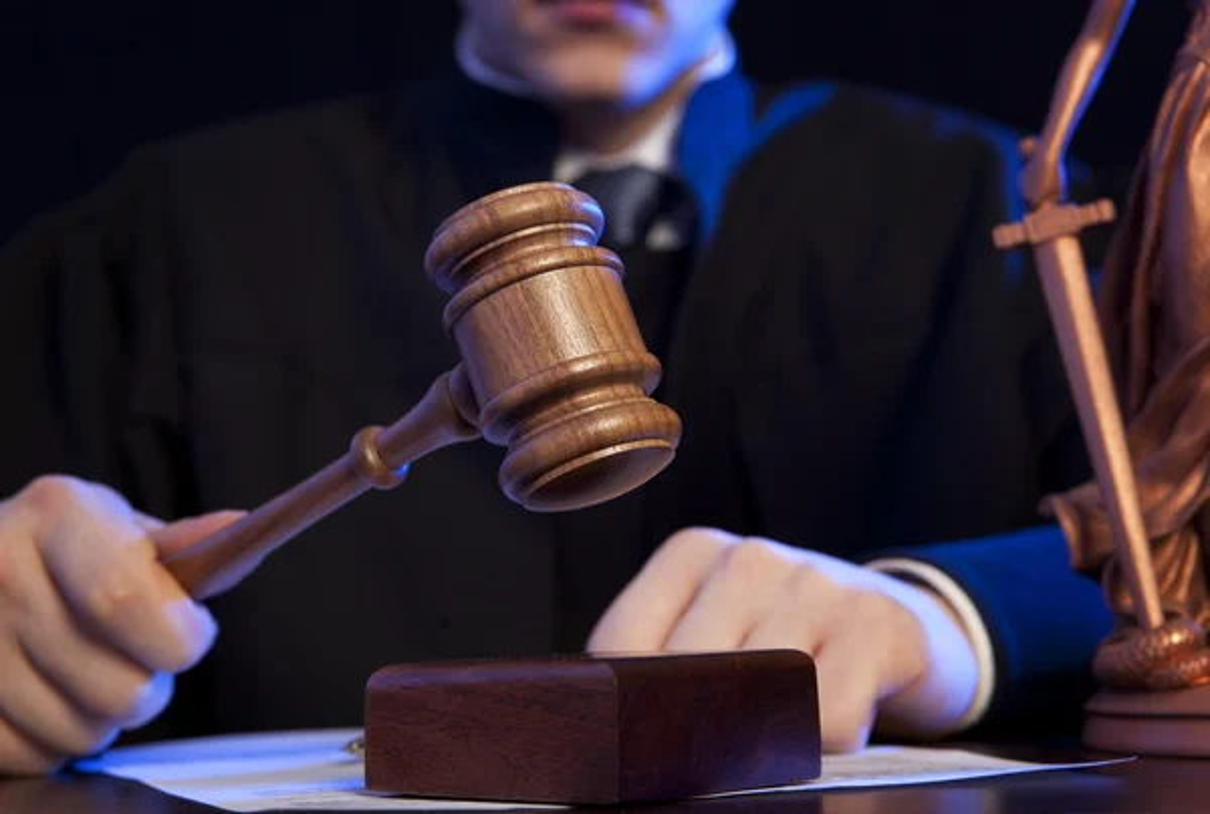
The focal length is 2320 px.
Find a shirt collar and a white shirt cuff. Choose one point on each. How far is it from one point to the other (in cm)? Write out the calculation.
Shirt collar: at (634, 154), depth ≈ 119.0 cm
White shirt cuff: at (966, 625), depth ≈ 82.2 cm
Gap in the image plane ≈ 23.6 cm
Depth gap = 119.0 - 82.2 = 36.8 cm
Total distance = √(gap in the image plane² + depth gap²) = √(23.6² + 36.8²) = 43.7 cm
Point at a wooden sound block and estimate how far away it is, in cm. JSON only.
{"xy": [591, 728], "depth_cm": 61.0}
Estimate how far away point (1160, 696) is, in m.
0.701
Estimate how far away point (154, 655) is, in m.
0.762
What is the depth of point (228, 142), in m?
1.249
